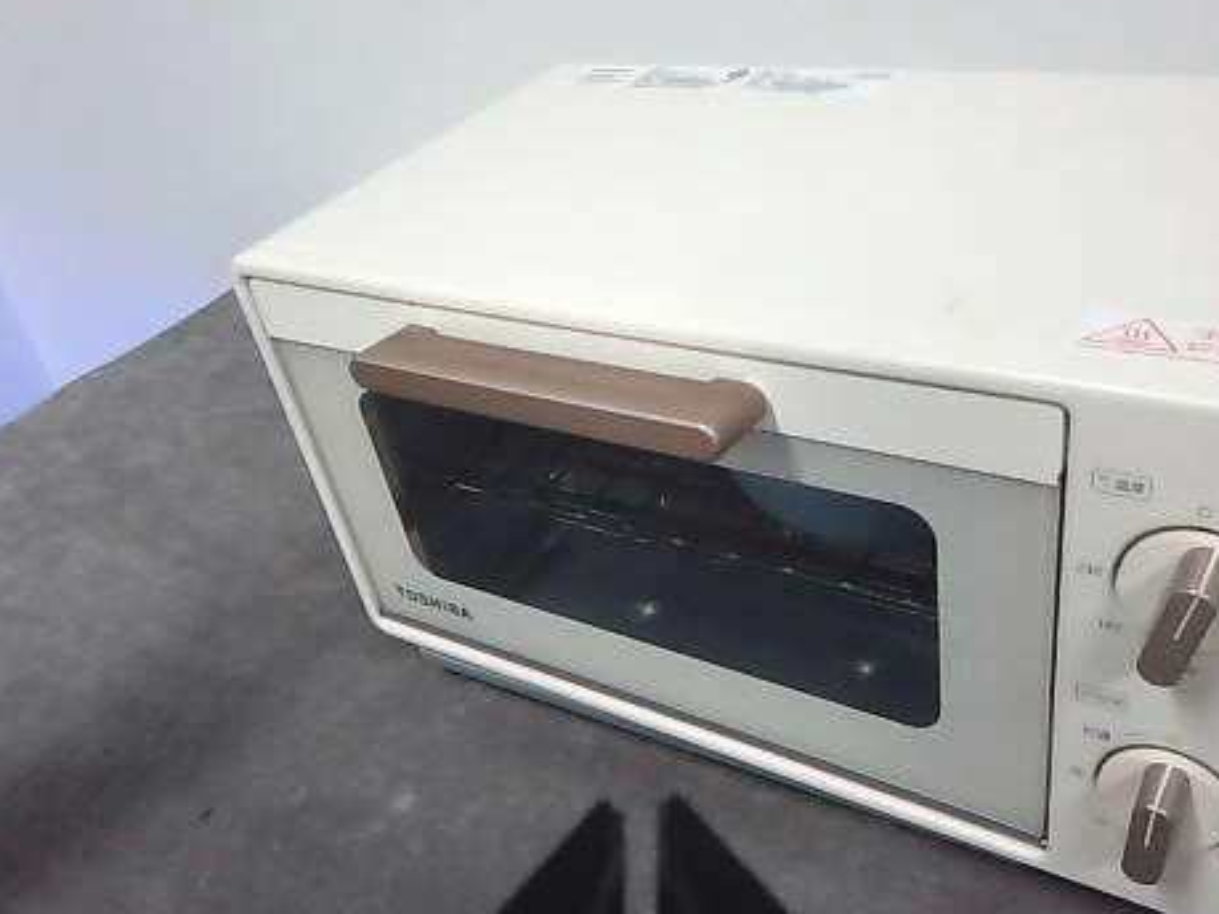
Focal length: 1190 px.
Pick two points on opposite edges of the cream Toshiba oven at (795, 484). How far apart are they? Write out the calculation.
Real size ≈ 26.5 cm
Endpoints: (736, 764), (882, 73)
Size in pixels = √((882 - 736)² + (764 - 73)²) = 706 px
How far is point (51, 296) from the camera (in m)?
1.088
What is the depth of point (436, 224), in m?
0.416
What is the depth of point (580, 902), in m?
0.097
